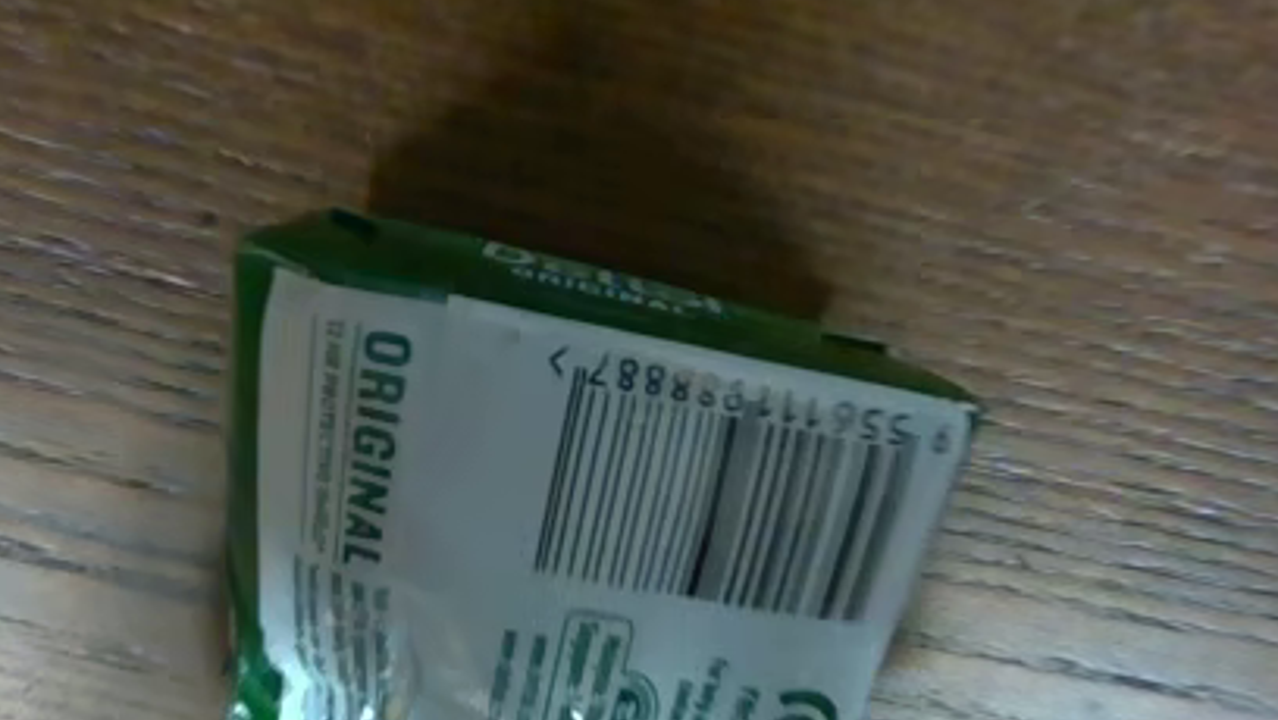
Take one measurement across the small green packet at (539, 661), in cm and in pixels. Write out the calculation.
Physical size ≈ 5.1 cm
Opposite edges: (232, 625), (867, 701)
Apparent size = √((867 − 232)² + (701 − 625)²) = 640 px
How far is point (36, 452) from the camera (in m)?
0.105
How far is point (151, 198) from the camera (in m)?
0.095
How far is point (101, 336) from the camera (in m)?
0.100
